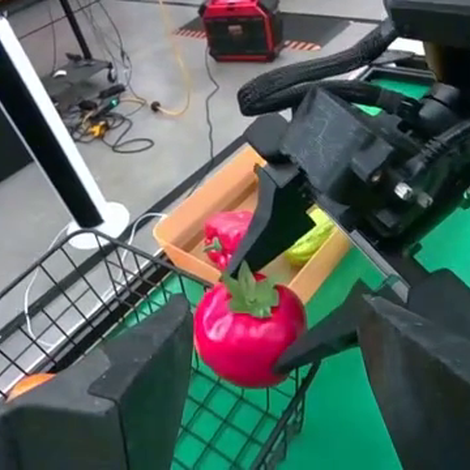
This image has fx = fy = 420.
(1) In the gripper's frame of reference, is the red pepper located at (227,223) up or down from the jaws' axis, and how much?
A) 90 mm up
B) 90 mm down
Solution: B
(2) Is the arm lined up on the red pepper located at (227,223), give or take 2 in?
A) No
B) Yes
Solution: A
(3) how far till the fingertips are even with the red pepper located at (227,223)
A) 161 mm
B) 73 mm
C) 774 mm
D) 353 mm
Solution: D
